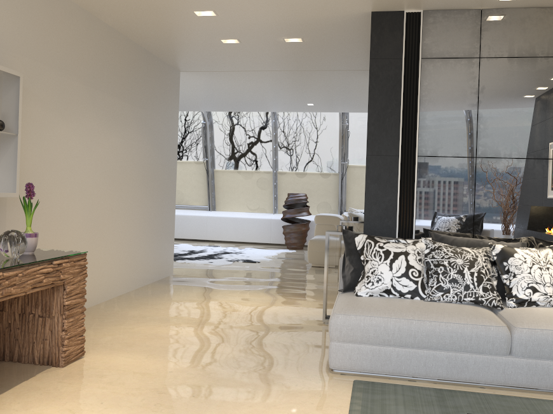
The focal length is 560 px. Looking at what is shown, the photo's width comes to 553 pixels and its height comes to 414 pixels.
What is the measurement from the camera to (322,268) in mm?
9297

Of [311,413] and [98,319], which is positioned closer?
[311,413]

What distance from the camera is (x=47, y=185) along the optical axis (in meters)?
4.80

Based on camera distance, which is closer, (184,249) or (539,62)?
(539,62)

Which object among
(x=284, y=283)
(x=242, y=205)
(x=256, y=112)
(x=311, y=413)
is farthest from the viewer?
(x=242, y=205)

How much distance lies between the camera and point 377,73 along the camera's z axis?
16.8 feet

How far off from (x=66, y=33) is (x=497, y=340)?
4282 millimetres

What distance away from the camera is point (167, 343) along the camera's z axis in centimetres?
445

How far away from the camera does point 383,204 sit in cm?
514

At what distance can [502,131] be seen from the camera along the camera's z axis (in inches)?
195

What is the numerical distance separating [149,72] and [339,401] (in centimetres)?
488

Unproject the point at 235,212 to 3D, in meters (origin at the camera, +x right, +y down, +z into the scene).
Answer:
(-0.98, 0.13, 13.44)

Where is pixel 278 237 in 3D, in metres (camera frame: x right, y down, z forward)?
(0.05, 0.71, 13.00)

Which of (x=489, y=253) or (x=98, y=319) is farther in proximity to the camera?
(x=98, y=319)

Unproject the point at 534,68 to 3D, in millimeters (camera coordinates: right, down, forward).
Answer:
(2223, -1194, 4909)

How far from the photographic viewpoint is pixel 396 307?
395cm

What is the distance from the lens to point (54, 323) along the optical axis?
12.3 feet

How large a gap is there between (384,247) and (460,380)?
113 centimetres

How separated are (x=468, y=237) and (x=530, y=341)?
1512mm

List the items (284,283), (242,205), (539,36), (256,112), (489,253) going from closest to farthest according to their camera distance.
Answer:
(489,253), (539,36), (284,283), (256,112), (242,205)

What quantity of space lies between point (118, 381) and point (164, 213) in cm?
424

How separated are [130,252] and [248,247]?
5.74 m

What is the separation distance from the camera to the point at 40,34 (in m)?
4.58
